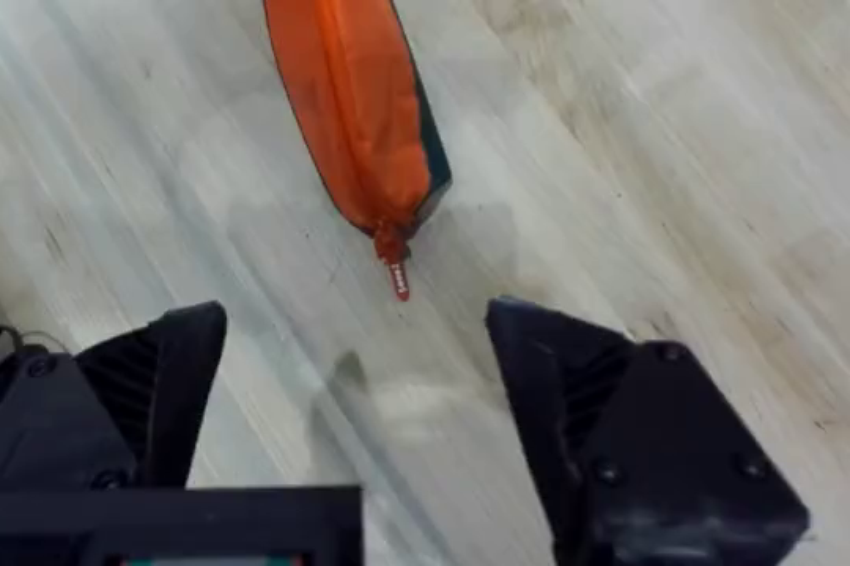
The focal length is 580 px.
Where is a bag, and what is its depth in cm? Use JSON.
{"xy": [354, 95], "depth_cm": 30.4}
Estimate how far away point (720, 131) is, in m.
0.359
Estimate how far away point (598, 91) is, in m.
0.371
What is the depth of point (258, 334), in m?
0.391
